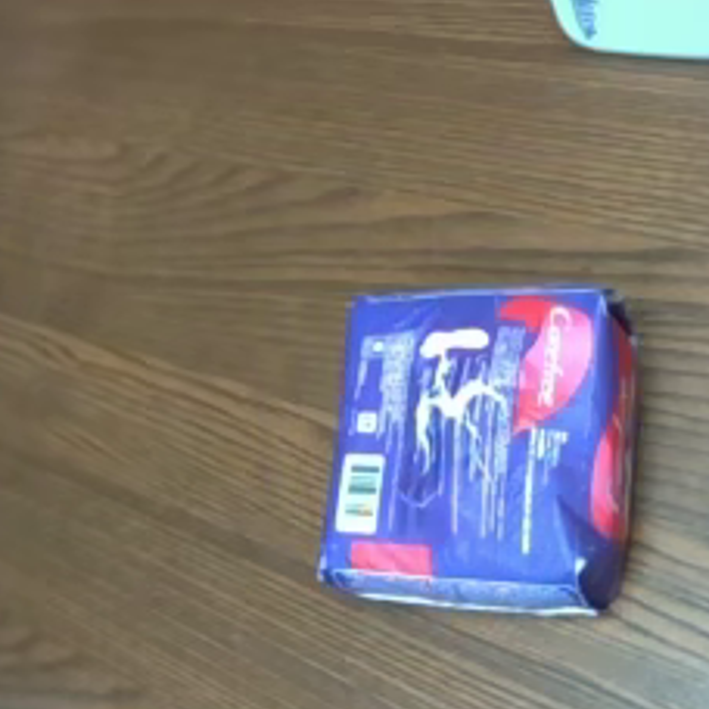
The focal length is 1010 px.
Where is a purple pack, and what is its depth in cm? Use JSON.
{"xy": [489, 374], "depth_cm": 40.5}
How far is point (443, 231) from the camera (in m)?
0.506
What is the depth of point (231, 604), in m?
0.506
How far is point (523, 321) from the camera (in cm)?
40.8
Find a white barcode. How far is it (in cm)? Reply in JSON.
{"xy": [359, 505], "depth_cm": 42.3}
